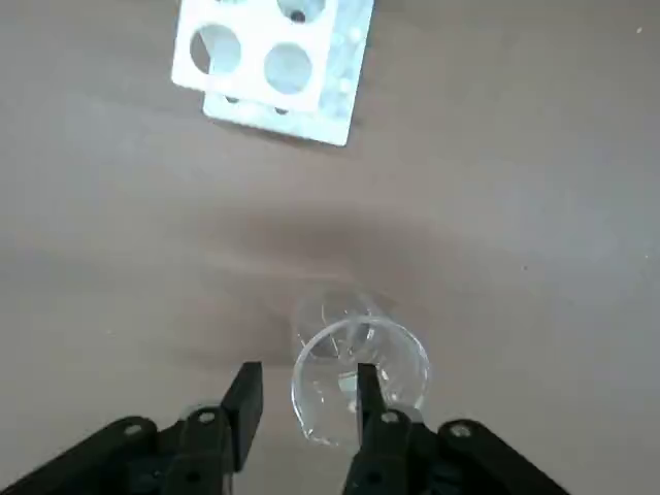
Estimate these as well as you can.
the depth at the surface at (641,442)?

15.0 in

Which is the more faraway one, the surface at (533,146) or the surface at (147,75)?

the surface at (533,146)

How far apart are the surface at (595,25) and the surface at (292,179) in real space, point to point?

10.5 in

The surface at (595,267) and the surface at (223,70): which of them is farther from the lens?

the surface at (595,267)

What's the camera depth reading for the surface at (595,25)?

12.2 in

